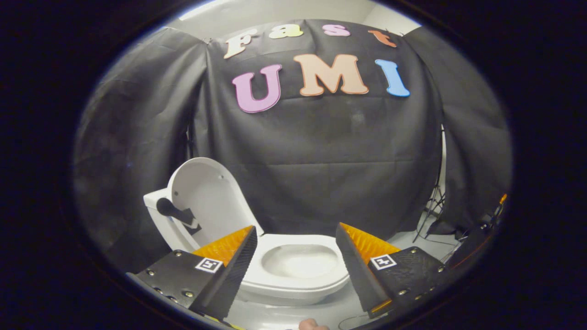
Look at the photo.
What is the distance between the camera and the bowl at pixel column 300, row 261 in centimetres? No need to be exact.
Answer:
47 cm
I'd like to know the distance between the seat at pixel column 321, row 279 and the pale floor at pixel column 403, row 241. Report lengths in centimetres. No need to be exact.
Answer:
90 cm
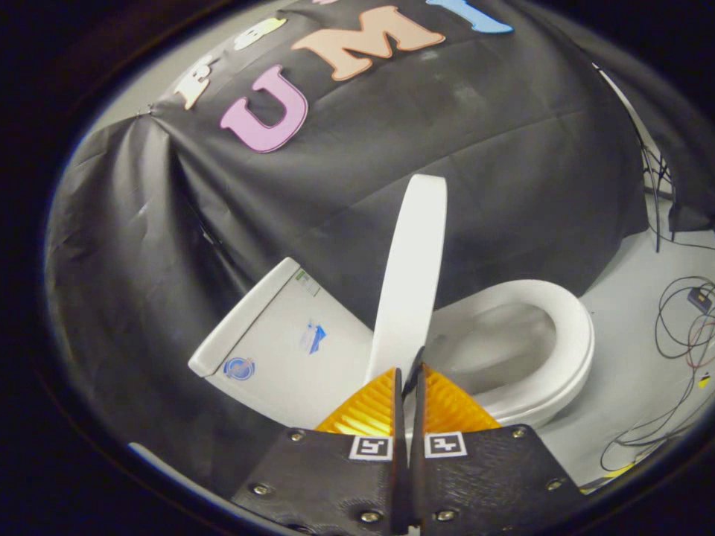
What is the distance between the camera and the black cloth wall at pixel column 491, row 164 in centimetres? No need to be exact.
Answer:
53 cm
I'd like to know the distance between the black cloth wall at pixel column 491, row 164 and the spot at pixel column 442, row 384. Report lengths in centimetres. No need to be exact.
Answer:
65 cm
